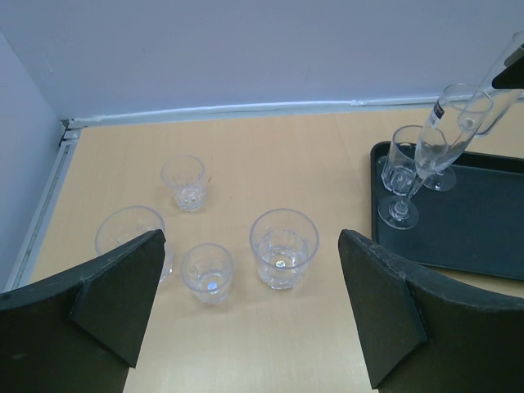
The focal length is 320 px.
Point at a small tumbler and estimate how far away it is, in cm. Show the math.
Pixel: (206, 273)
Endpoints: (202, 301), (211, 243)
Span in the image = √((211 - 202)² + (301 - 243)²) = 59 px
Actual span ≈ 7.8 cm
Distance from the camera = focal length · actual span / span in the image = 320 · 7.8 / 59 = 42.3 cm
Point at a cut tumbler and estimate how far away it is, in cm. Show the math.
Pixel: (184, 182)
Endpoints: (173, 157), (202, 204)
Span in the image = √((202 - 173)² + (204 - 157)²) = 55 px
Actual span ≈ 8.5 cm
Distance from the camera = focal length · actual span / span in the image = 320 · 8.5 / 55 = 49.5 cm
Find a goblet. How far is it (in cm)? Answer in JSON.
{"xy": [399, 212], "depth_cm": 50.5}
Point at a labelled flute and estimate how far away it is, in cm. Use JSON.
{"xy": [435, 147], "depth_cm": 37.7}
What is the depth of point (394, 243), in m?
0.48
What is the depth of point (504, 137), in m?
0.62
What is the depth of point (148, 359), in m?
0.39
